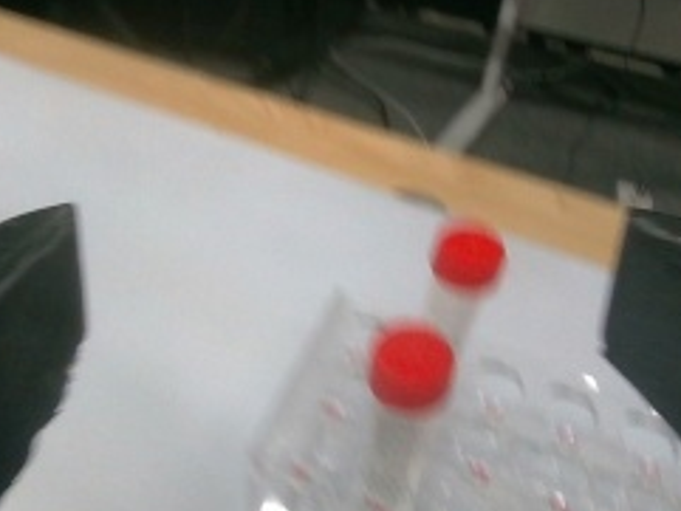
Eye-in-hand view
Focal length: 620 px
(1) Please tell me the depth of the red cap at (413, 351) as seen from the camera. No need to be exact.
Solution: 0.15 metres
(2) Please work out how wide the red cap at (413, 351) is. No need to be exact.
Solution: 0.02 metres
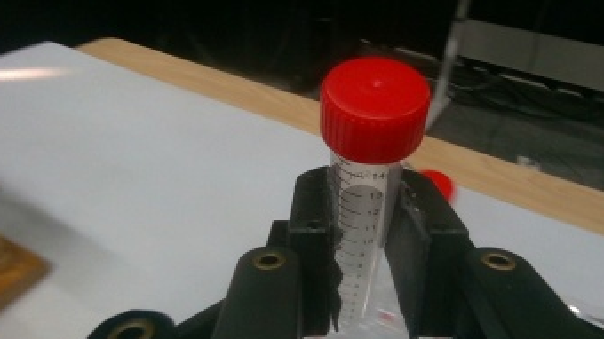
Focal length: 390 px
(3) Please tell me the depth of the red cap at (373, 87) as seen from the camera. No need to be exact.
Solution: 0.06 metres
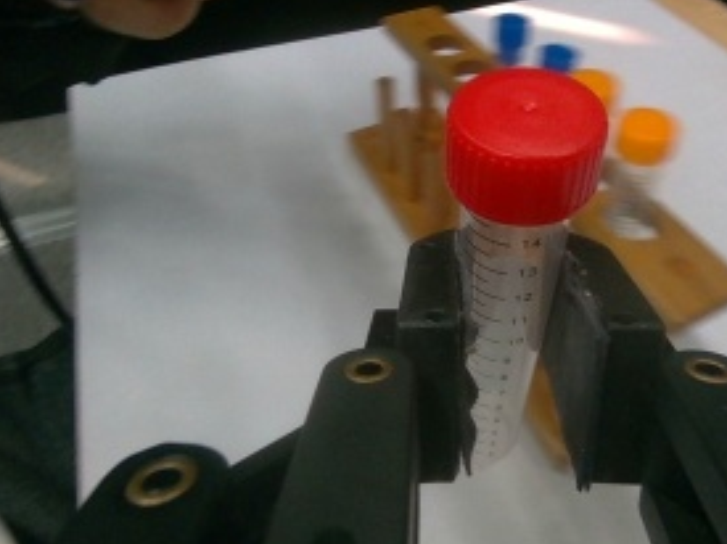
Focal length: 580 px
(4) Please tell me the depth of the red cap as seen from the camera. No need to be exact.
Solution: 0.06 metres
